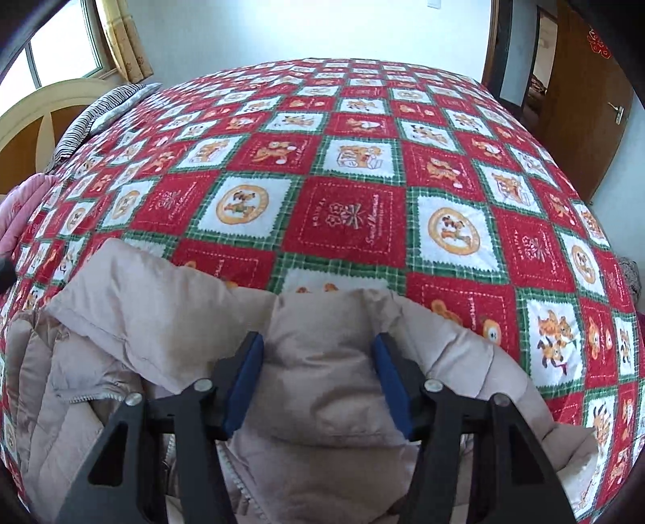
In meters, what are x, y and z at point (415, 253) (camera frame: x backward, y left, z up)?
(-0.180, -0.078, 0.017)

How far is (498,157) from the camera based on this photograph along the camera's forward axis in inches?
9.97

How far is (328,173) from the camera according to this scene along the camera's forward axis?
0.775ft

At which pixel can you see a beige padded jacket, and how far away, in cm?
(322, 375), 10.1 cm

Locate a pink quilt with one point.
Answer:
(15,217)

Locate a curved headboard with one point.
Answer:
(36, 117)

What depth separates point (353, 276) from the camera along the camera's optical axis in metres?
0.176

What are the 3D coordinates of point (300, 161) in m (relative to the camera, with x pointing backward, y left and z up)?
(-0.250, 0.017, 0.125)

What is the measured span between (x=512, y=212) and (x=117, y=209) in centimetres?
48.7

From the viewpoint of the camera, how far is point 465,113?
1.096 feet

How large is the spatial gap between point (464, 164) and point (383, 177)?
120 millimetres

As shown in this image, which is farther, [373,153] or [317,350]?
[373,153]

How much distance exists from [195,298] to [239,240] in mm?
91

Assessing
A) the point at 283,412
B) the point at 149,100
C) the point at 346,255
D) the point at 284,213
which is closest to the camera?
the point at 283,412

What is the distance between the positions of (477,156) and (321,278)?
0.909 feet

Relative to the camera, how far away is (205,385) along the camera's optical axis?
0.071 metres

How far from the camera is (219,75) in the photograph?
0.706 m

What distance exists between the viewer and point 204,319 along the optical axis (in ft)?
0.374

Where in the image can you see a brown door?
(593, 96)

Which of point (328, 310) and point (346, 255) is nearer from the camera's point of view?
point (328, 310)

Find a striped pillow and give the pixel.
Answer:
(86,121)

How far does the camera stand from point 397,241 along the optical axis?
187 millimetres
